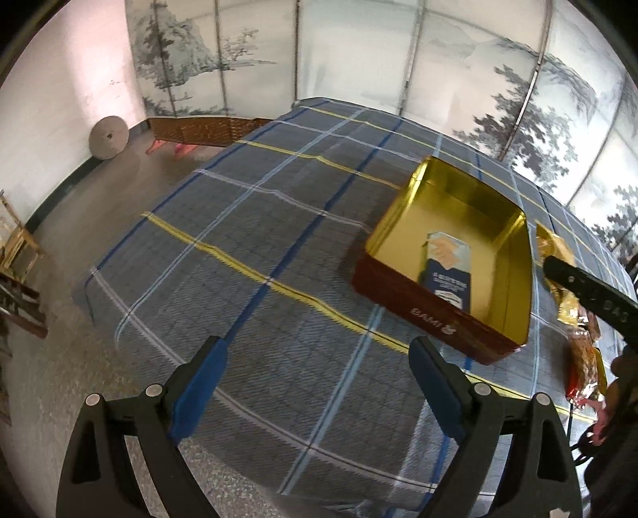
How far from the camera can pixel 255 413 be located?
15.9cm

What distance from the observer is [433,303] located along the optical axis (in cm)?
17.9

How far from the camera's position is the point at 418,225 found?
11.29 inches

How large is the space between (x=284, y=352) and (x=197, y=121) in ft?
5.690

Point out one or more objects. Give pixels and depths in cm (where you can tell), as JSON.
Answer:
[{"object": "tin", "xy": [422, 307], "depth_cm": 18.9}, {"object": "yellow packet", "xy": [552, 249]}, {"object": "blue packet", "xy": [448, 271], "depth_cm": 22.4}, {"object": "grey plaid cloth", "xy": [255, 223], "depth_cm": 27.0}]

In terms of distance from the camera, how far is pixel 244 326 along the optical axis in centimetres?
20.1

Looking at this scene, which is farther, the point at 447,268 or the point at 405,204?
the point at 405,204

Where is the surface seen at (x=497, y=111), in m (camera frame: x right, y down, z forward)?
(0.713, -0.636, 0.623)

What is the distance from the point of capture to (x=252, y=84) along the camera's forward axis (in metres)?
0.984

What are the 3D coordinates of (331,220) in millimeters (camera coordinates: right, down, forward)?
(15, -58, 278)

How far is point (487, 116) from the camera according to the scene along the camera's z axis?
66.6 cm

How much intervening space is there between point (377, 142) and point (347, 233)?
0.261 meters

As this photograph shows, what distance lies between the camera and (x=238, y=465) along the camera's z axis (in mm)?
134

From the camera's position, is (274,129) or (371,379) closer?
(371,379)

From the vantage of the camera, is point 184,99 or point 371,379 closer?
point 371,379

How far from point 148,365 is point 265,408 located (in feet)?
0.372

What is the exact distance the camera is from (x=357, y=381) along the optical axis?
0.181 metres

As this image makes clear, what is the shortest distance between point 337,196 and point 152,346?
0.896 ft
